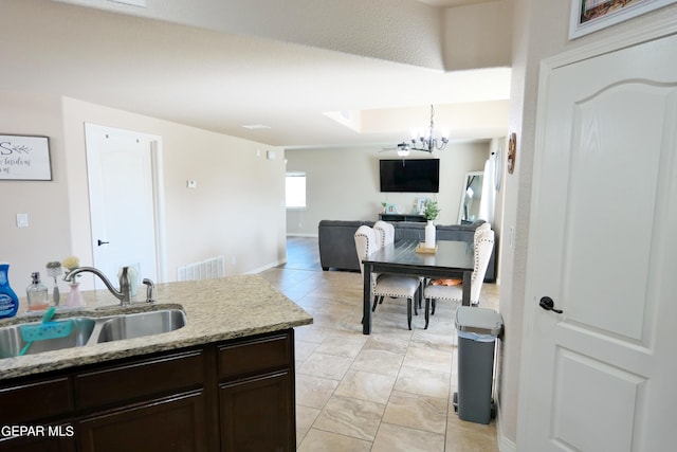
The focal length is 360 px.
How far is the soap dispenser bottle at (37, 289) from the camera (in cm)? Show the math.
Endpoints: (35, 271), (39, 310)
True span ~ 18.9 cm
Span in the image = sqrt((39 - 35)**2 + (310 - 271)**2) = 39 px
Distance = focal length * true span / span in the image = 360 * 18.9 / 39 = 174.5 cm
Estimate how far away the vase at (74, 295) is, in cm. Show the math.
Endpoints: (75, 282), (75, 307)
True span ~ 12.5 cm
Span in the image = 307 - 282 = 25 px
Distance = focal length * true span / span in the image = 360 * 12.5 / 25 = 180.0 cm
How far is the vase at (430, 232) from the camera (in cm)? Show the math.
Endpoints: (430, 220), (430, 248)
True span ~ 33.4 cm
Span in the image = 248 - 220 = 28 px
Distance = focal length * true span / span in the image = 360 * 33.4 / 28 = 429.4 cm
